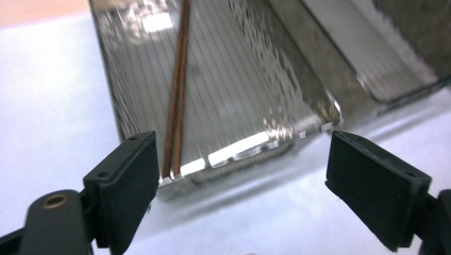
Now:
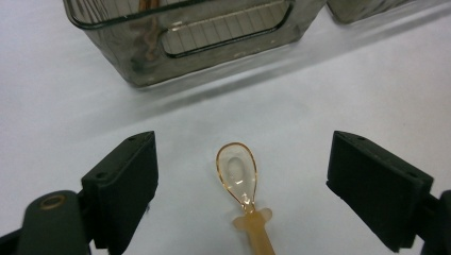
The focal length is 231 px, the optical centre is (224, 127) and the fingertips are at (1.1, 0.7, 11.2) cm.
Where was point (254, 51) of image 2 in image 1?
[262, 162]
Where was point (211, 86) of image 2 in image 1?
[226, 195]
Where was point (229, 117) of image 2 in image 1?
[243, 224]
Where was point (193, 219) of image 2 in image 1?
out of view
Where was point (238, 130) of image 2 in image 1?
[251, 236]
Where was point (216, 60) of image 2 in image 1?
[230, 172]
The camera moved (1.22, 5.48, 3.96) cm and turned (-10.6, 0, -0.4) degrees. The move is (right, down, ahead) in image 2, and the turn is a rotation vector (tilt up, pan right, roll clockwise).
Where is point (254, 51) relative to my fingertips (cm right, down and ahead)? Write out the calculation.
Same point in image 1: (262, 162)
Lens distortion: small
Without the rotation = (262, 162) rotated by (10.6, 0, 0.4) degrees = (261, 119)
Disparity in y = 119 − 51 = 68 px
Pixels from centre = 119 − 127 = -8 px
Depth = (focal length × move down − pixels from centre × move ahead) / disparity = (231 × 5.48 − (-8) × 3.96) / 68 = (1265.88 − (-31.68)) / 68 = 1297.56 / 68 = 19.1 cm
Right of the camera = (x − centre x) × depth / focal length = (254 − 224) × 19.1 / 231 = 2.5 cm
Down from the camera = (y − centre y) × depth / focal length = (51 − 127) × 19.1 / 231 = -6.3 cm
From the fingertips = (right, down, depth) − fingertips = (2.5, -6.3, 19.1) − (1.1, 0.7, 11.2) = (1.4, -7.0, 7.9) cm
If I closed now, would that point be between the fingertips? no
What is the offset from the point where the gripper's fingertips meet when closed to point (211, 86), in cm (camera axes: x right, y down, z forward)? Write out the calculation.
Same point in image 1: (226, 195)
Lens distortion: small
Without the rotation = (226, 195) rotated by (10.6, 0, 0.4) degrees = (226, 150)
Disparity in y = 150 − 86 = 64 px
Pixels from centre = 150 − 127 = 23 px
Depth = (focal length × move down − pixels from centre × move ahead) / disparity = (231 × 5.48 − 23 × 3.96) / 64 = (1265.88 − 91.08) / 64 = 1174.8 / 64 = 18.4 cm
Right of the camera = (x − centre x) × depth / focal length = (211 − 224) × 18.4 / 231 = -1.0 cm
Down from the camera = (y − centre y) × depth / focal length = (86 − 127) × 18.4 / 231 = -3.3 cm
From the fingertips = (right, down, depth) − fingertips = (-1.0, -3.3, 18.4) − (1.1, 0.7, 11.2) = (-2.1, -4.0, 7.2) cm
If I closed now, would that point be between the fingertips? no
